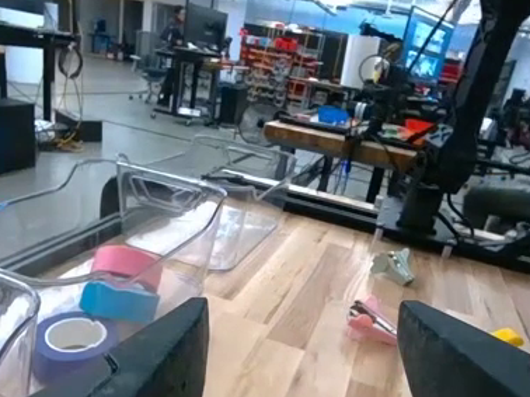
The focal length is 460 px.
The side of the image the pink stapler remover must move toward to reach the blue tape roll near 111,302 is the left.
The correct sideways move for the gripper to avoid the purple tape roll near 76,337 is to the right.
